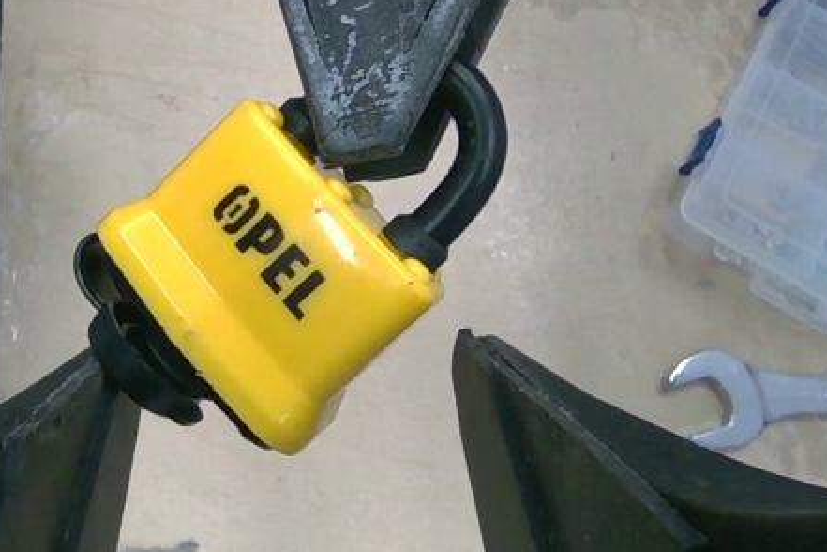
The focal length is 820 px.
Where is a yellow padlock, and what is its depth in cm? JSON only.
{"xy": [265, 282], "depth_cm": 12.4}
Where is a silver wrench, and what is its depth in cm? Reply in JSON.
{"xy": [767, 395], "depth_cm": 40.7}
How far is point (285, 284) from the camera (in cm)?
12.3
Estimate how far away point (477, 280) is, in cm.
42.7
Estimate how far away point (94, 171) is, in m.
0.438
